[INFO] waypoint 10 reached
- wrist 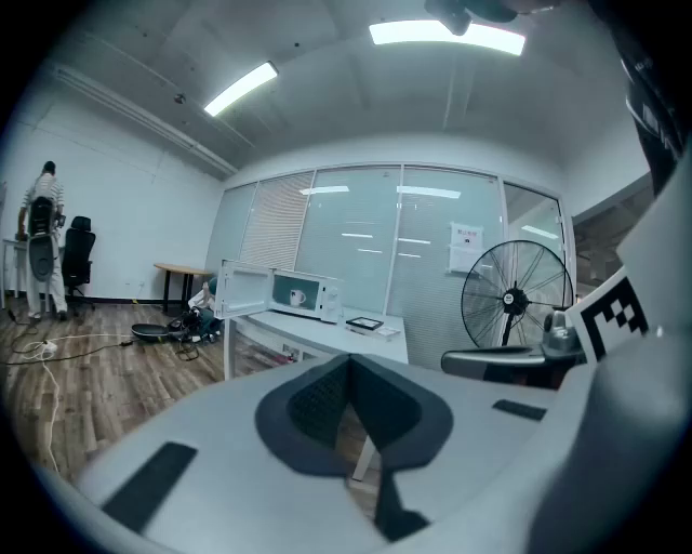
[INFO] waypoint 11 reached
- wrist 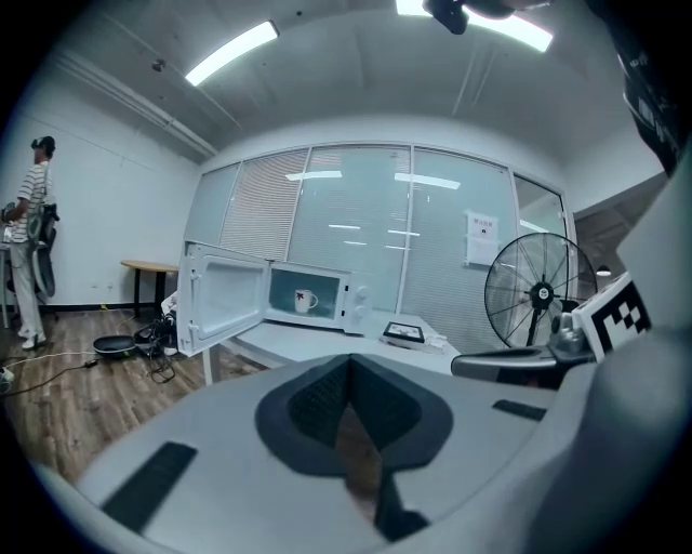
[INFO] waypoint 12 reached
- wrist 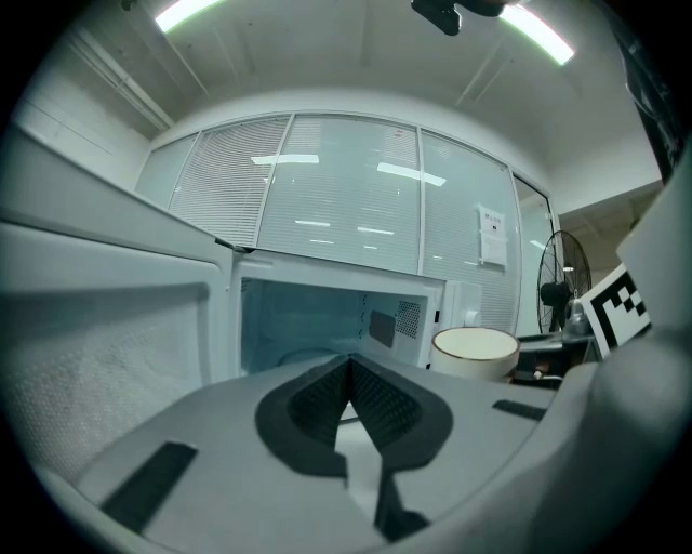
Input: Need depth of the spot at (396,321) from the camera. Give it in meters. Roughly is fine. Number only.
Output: 0.3
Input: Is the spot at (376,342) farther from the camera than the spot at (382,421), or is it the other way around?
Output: spot at (376,342)
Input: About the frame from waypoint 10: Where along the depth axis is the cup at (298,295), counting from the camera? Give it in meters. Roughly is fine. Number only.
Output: 1.0
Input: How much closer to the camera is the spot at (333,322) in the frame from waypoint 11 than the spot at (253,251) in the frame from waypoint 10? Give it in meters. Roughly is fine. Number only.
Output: 1.5
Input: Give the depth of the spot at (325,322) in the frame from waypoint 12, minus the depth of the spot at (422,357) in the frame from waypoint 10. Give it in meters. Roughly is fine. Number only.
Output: -0.9
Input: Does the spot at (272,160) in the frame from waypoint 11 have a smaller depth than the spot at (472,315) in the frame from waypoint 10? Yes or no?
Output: No
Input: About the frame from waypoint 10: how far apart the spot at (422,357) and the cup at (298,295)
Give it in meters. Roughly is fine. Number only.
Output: 1.3
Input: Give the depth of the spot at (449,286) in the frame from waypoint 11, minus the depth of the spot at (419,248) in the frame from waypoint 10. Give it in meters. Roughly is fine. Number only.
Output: -0.2
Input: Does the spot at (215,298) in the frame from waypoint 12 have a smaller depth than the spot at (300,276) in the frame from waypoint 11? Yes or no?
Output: Yes
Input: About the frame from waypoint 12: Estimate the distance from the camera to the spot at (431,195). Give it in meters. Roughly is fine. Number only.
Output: 1.0
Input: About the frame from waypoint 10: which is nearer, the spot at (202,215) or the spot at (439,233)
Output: spot at (439,233)
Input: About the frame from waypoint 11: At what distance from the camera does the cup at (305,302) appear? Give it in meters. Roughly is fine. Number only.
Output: 0.7
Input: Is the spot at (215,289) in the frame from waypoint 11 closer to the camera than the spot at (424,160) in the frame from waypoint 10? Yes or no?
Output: Yes
